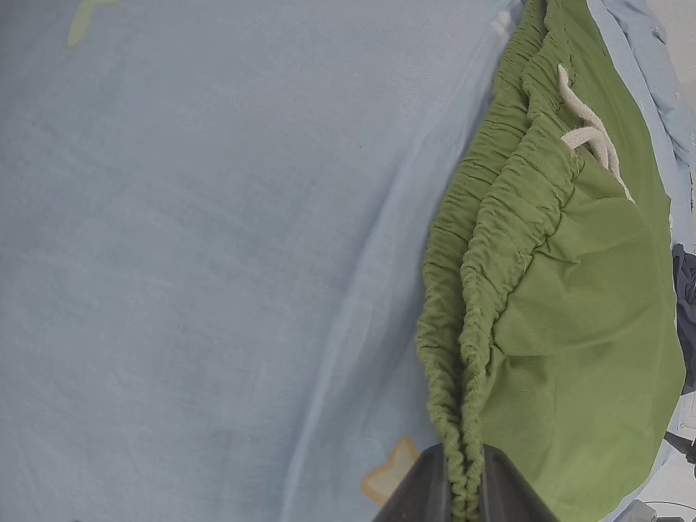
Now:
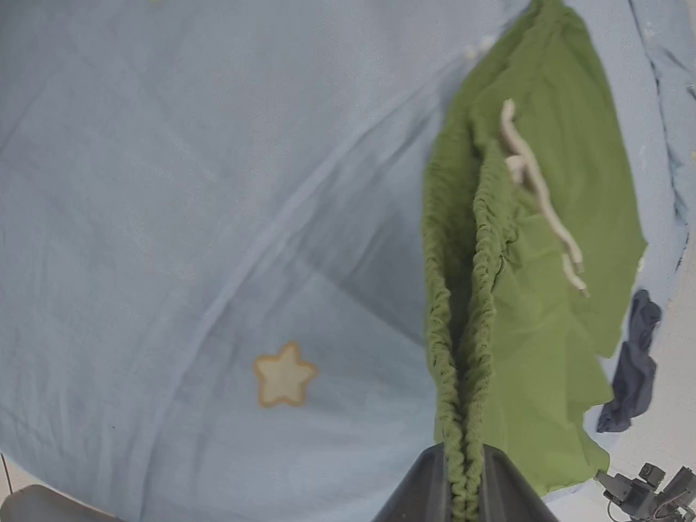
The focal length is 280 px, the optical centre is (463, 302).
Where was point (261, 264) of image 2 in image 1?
[348, 366]
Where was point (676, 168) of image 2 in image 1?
[666, 114]
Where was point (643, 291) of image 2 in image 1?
[678, 245]
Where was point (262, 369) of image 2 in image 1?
[387, 496]
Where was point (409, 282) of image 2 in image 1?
hidden
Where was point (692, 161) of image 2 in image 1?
[678, 102]
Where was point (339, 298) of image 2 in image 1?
hidden
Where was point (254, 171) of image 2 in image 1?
[295, 230]
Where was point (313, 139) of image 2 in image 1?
[367, 163]
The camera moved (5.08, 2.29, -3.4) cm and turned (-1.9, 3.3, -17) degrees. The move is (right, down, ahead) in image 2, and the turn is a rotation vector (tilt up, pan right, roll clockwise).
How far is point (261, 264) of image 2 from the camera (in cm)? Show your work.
In image 1: (348, 366)
Lens distortion: too large to triangulate
Depth by eye ~ 11.3 cm
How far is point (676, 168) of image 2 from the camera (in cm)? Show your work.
In image 1: (666, 114)
Lens distortion: too large to triangulate
Depth by eye ~ 60.6 cm
